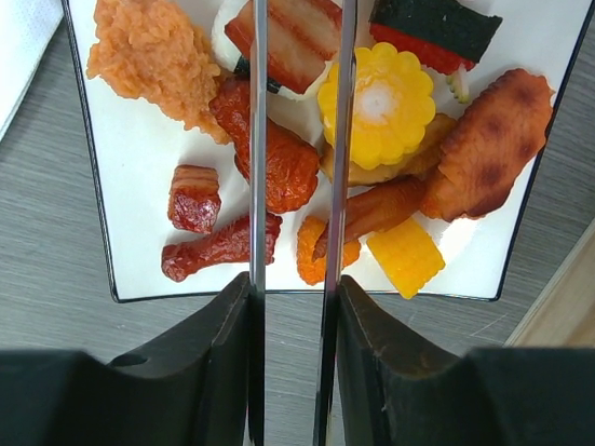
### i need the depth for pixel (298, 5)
Around 145 millimeters.

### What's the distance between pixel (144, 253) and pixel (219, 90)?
Around 97 millimeters.

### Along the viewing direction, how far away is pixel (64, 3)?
Around 164 millimeters.

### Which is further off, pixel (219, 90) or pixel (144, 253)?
Pixel (144, 253).

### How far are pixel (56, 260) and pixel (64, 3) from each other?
Around 136 millimeters.

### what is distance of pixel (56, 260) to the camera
Around 237 millimeters.

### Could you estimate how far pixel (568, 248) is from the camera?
Around 258 millimeters.

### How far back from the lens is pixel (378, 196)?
Around 199 millimeters.

